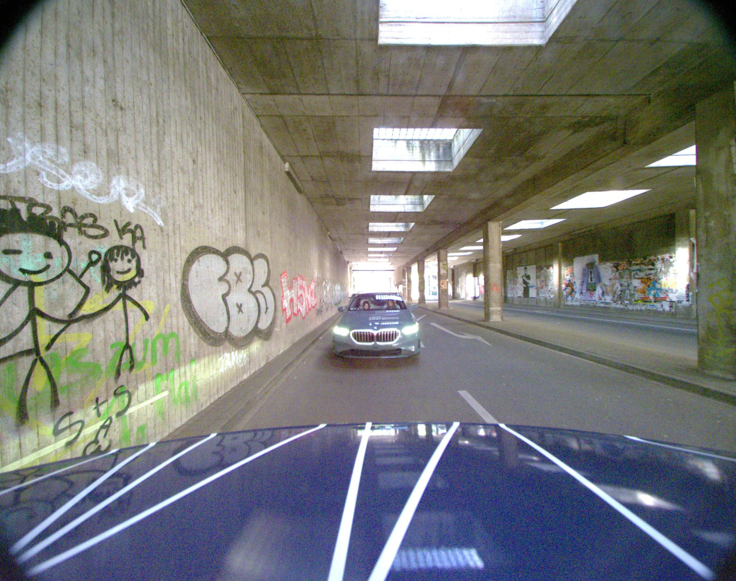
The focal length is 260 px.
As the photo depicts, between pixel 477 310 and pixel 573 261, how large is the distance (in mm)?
6675

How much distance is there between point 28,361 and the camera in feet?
5.33

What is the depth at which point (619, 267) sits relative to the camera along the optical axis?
1356 cm

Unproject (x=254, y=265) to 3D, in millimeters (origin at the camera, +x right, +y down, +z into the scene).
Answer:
(-2188, -529, 4935)

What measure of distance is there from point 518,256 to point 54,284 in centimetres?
2623

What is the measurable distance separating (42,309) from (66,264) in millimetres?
341

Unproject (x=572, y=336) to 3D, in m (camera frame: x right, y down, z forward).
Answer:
(6.49, 1.39, 8.28)

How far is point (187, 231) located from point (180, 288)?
0.71 m

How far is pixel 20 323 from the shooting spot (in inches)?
62.4

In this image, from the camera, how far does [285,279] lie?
6.73 m

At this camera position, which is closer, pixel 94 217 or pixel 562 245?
pixel 94 217

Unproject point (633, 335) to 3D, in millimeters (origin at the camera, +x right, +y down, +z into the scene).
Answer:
(8523, 1355, 8348)

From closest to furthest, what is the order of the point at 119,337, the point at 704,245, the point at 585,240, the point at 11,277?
the point at 11,277
the point at 119,337
the point at 704,245
the point at 585,240

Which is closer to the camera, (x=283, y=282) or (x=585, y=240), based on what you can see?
(x=283, y=282)

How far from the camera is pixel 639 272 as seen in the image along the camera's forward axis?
12694 mm

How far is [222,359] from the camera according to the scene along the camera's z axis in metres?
3.73

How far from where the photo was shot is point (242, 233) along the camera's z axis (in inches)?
174

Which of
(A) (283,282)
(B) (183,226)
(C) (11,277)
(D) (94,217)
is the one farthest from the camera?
(A) (283,282)

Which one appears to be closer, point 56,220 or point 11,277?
point 11,277

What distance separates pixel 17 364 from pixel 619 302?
1960 cm

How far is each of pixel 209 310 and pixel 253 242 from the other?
1.84m

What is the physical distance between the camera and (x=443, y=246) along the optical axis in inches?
654

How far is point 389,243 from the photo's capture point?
18537 millimetres
